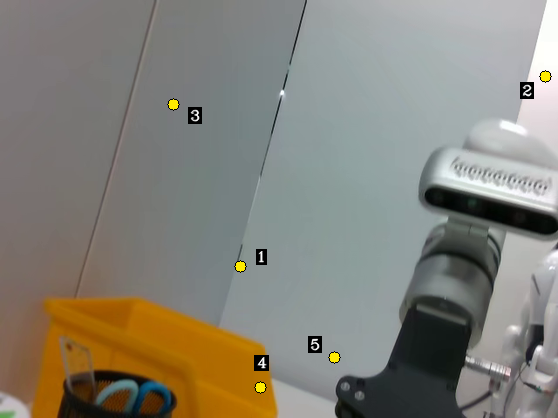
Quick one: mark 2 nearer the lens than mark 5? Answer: no
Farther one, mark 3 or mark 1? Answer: I'd go with mark 1.
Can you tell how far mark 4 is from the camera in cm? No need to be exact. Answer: Roughly 57 cm from the viewpoint.
